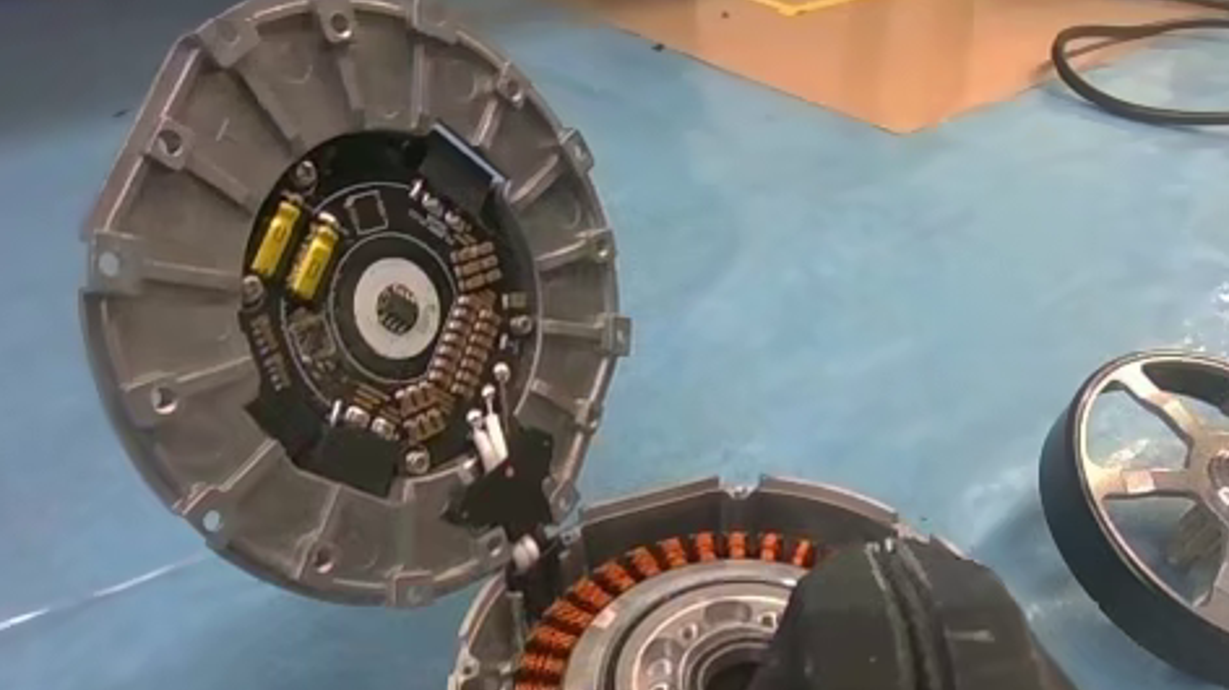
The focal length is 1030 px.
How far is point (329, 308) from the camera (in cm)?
15.1
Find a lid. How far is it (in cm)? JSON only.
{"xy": [358, 334], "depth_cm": 15.5}
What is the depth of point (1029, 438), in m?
0.278
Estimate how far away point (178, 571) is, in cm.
21.3
